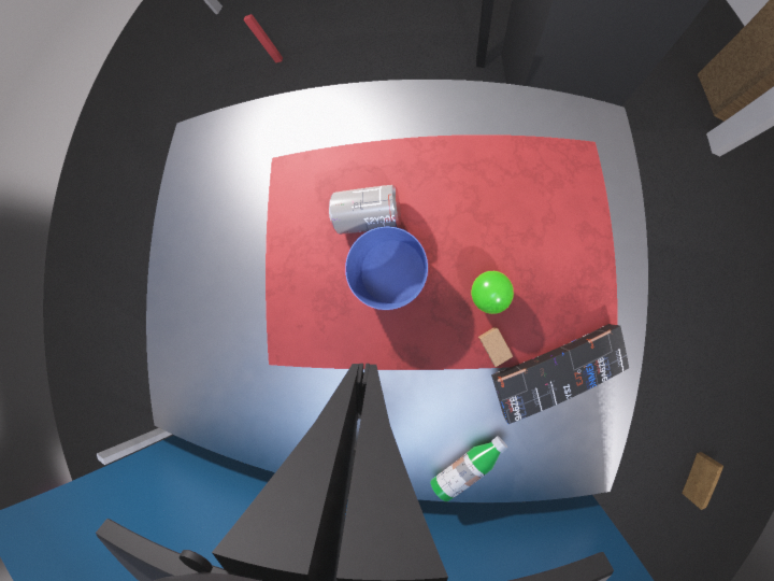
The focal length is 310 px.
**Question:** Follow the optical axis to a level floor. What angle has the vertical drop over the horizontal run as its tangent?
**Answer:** about 81 deg

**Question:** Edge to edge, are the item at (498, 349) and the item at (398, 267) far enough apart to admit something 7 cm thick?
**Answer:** yes

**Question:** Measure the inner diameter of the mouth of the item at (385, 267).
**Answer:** about 12 cm

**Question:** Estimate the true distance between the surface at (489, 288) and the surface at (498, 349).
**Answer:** about 11 cm

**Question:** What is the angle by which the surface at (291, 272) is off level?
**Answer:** about 0 deg

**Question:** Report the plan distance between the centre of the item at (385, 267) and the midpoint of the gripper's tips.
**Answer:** about 9 cm

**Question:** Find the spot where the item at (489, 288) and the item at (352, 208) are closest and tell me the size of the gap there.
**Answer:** about 15 cm

